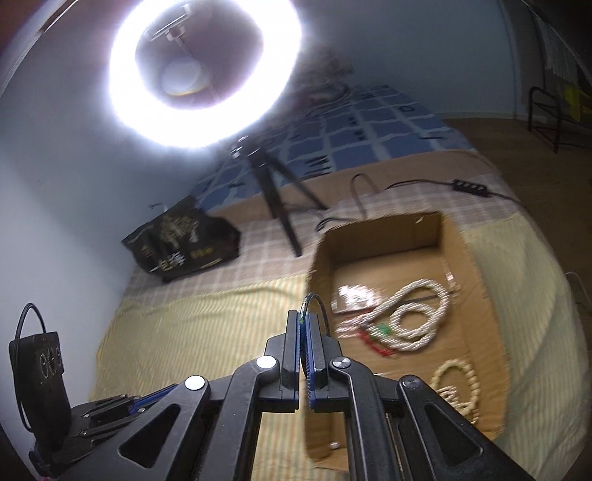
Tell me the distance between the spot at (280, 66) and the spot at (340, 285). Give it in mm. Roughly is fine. approx 285 mm
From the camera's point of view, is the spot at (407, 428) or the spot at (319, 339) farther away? The spot at (319, 339), it's more distant.
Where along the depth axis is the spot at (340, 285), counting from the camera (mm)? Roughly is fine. The depth is 287 mm.
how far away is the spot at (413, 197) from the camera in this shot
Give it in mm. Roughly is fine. That's 345 mm.
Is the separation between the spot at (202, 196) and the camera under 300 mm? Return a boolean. False
